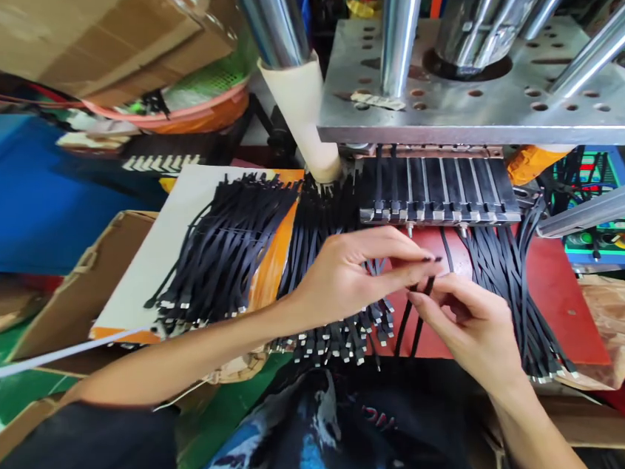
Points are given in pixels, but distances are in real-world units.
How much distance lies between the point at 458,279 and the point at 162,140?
29.43 inches

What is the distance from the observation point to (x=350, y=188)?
0.42 metres

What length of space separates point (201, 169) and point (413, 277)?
49.7 cm

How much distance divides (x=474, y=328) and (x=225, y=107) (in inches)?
28.02

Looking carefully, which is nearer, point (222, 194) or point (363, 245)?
point (363, 245)

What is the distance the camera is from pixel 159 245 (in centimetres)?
44.5

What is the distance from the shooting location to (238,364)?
0.95 metres

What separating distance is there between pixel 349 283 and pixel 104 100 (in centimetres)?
72.6

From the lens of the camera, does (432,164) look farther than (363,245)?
Yes

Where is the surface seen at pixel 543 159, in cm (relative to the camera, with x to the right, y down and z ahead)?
(34.1, -14.7, 27.3)

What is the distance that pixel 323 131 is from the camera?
0.620ft

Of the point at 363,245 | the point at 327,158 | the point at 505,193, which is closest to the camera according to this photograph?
the point at 363,245

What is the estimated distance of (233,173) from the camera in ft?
1.58

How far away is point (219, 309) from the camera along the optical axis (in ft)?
1.13

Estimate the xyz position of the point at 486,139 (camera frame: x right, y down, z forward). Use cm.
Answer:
(14.7, -10.7, 16.5)

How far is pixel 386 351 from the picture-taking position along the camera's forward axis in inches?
12.23

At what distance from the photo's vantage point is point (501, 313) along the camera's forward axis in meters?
0.17

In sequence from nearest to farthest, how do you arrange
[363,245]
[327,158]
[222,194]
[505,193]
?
[363,245] → [505,193] → [327,158] → [222,194]

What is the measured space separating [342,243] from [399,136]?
0.13 metres

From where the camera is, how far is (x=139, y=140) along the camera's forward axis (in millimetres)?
645

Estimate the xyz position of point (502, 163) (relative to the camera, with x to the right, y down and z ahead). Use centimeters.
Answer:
(27.3, -13.6, 27.8)

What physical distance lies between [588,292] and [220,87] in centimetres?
117.3
